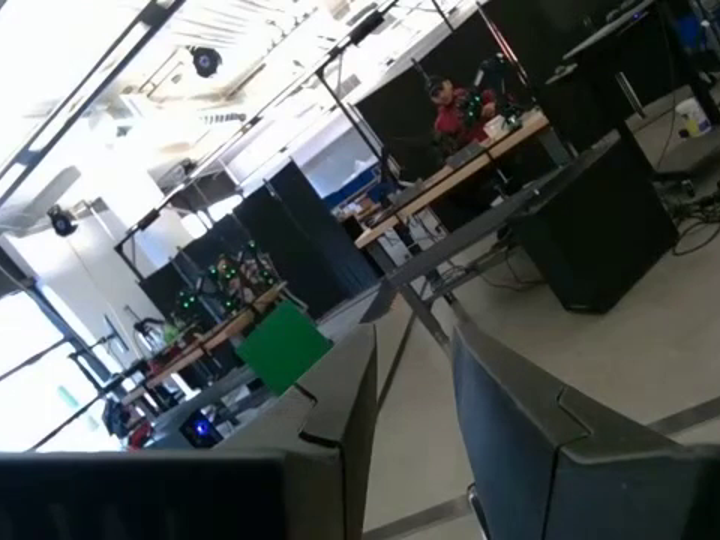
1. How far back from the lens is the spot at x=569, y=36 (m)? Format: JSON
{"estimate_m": 2.6}
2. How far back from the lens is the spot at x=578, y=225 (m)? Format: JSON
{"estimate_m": 2.0}
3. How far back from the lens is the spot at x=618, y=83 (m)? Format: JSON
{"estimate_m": 2.7}
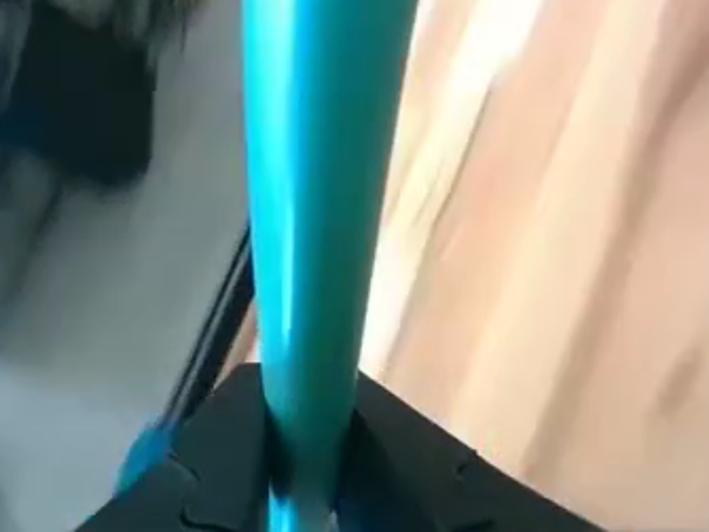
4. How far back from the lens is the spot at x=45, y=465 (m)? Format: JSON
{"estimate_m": 2.1}
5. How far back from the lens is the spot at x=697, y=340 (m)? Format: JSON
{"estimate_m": 0.3}
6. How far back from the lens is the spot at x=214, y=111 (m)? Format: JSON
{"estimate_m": 2.3}
